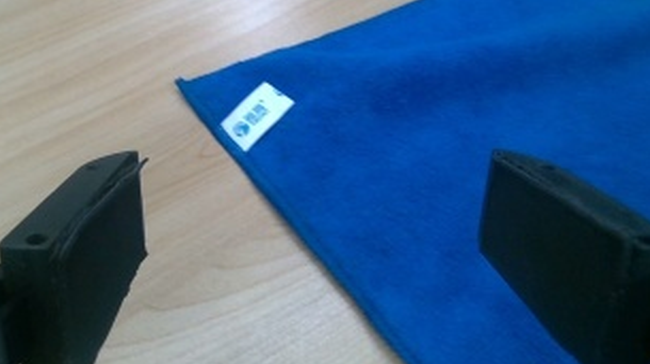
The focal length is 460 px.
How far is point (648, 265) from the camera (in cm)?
6.2
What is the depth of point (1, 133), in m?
0.230
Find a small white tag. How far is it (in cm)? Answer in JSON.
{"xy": [263, 107], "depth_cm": 23.3}
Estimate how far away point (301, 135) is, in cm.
22.5
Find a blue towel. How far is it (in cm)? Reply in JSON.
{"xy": [546, 62], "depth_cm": 25.6}
